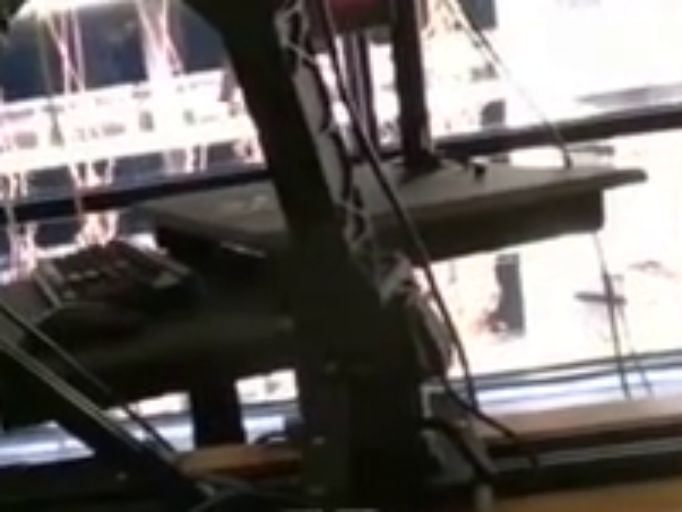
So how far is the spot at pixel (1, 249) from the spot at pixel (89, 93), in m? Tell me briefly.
Around 0.57 metres, point to point.
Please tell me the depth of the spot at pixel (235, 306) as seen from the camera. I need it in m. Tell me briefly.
The depth is 1.10 metres.
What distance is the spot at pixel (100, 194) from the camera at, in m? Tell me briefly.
3.46 metres or so.
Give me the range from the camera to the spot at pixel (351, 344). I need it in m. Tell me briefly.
0.72 metres from the camera.
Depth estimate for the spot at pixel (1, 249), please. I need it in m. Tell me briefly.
I'd estimate 3.49 metres.
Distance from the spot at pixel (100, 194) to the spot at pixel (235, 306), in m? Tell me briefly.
It comes to 2.46 metres.
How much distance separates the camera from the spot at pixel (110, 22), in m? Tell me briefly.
That's 3.41 metres.
